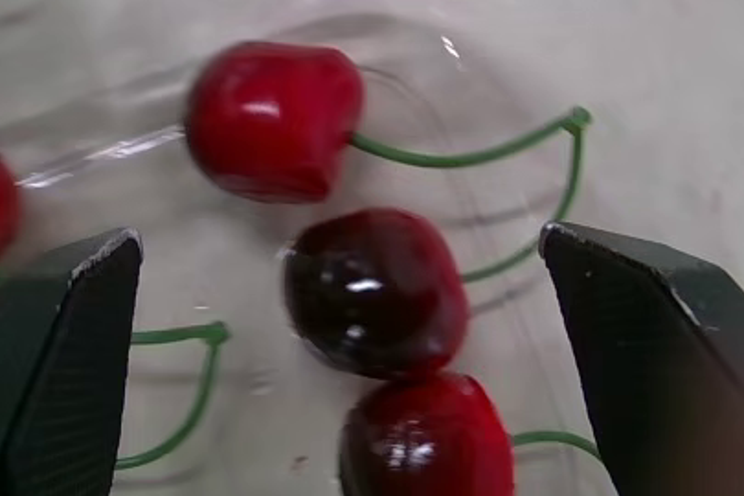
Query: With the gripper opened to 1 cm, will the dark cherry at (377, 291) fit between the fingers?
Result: no
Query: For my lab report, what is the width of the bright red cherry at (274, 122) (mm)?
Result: 31 mm
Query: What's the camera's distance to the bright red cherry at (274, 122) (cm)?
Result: 12.3 cm
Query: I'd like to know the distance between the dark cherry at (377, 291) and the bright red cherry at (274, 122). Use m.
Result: 0.033 m
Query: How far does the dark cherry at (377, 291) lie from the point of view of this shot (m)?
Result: 0.116 m
